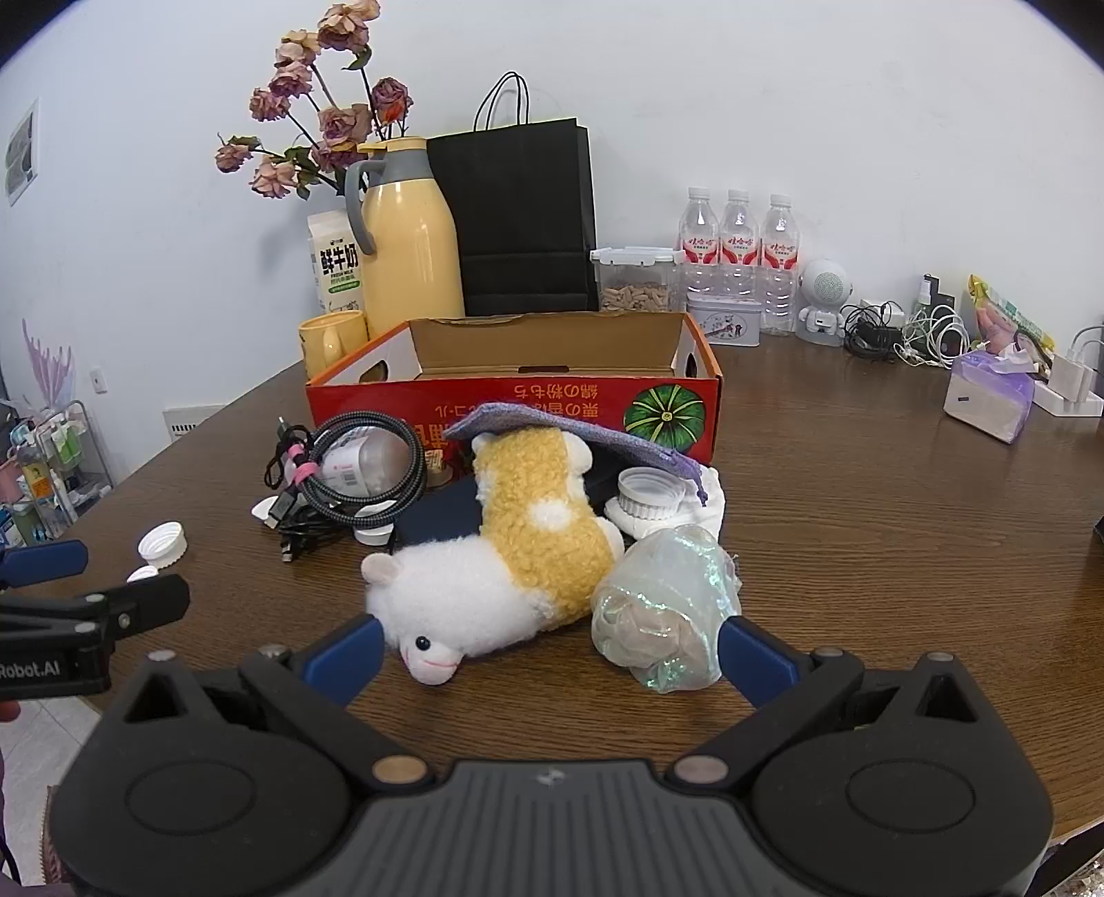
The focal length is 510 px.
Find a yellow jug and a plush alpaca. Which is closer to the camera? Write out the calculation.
Yellow jug: pixel (404, 228), depth ≈ 56.5 cm
Plush alpaca: pixel (446, 602), depth ≈ 21.2 cm
Comparison: 21.2 < 56.5
Closer to the camera: plush alpaca
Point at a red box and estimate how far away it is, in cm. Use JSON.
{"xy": [515, 353], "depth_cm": 58.3}
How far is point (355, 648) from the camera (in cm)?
11.3
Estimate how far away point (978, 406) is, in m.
0.42
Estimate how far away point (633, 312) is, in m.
0.54
